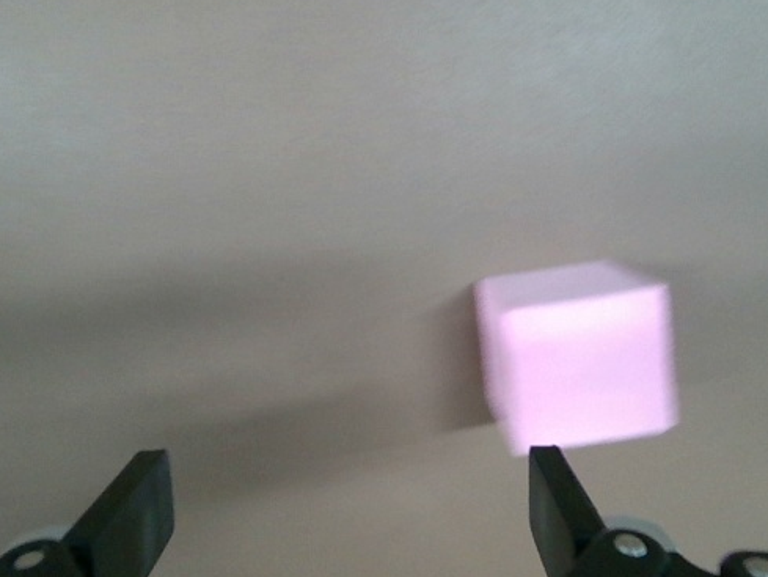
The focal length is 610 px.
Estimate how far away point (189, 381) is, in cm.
29.1
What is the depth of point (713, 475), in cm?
30.1
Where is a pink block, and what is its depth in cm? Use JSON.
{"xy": [575, 337], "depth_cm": 22.8}
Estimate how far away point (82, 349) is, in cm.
28.8
